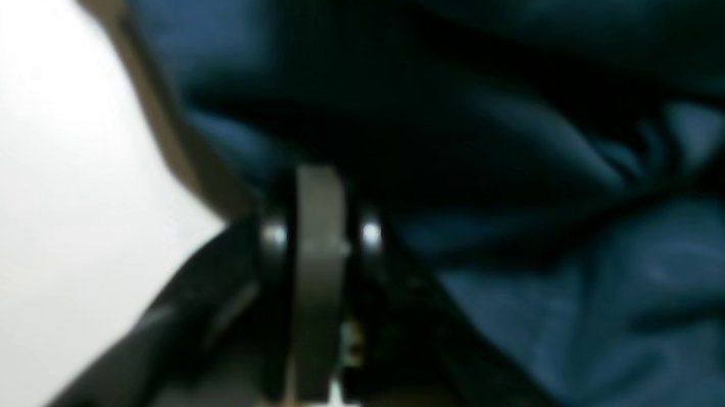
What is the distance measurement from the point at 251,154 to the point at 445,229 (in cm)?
4.6

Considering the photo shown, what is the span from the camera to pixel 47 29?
11.7cm

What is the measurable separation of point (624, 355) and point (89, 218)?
0.13 metres

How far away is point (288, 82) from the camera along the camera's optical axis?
0.11 meters

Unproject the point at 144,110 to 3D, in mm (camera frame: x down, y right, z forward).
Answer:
(-21, -50, 123)

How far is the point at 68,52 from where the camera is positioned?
11.8 centimetres

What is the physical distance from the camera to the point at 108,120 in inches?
4.71

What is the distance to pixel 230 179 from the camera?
0.424 ft

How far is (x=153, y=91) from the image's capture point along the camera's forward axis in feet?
0.41

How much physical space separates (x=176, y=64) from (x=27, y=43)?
3.9 centimetres

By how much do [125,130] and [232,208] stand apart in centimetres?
3.0

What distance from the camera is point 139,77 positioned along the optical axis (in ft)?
0.41

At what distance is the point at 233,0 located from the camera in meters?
0.10

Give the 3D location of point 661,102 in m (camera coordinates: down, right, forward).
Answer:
(-0.019, 0.057, 0.115)

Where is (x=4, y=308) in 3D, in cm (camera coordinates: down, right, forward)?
(2.1, -7.3, 10.4)

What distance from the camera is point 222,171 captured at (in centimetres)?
12.9

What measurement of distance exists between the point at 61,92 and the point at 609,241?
13.4 centimetres

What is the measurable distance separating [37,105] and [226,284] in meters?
0.07
